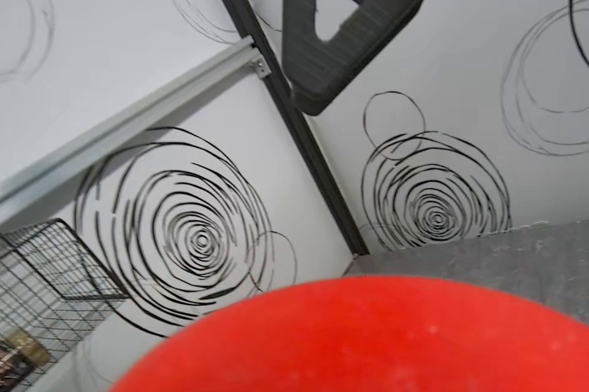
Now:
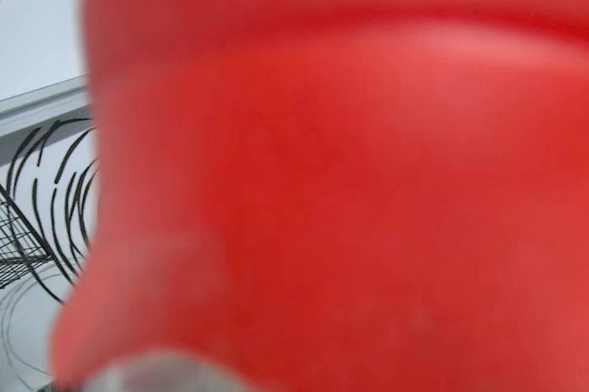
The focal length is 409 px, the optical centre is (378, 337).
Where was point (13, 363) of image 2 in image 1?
[96, 381]
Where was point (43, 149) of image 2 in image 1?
[100, 182]
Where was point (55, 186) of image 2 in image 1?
[114, 216]
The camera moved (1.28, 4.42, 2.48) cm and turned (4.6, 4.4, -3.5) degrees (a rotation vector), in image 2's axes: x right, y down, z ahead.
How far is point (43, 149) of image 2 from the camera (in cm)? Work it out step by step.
Same point in image 1: (100, 182)
Lens distortion: small, but non-square pixels can throw off triangulation
Depth by eye ~ 49.8 cm
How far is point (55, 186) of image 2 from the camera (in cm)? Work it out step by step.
Same point in image 1: (114, 216)
Lens distortion: small, but non-square pixels can throw off triangulation
Depth by eye ~ 51.2 cm
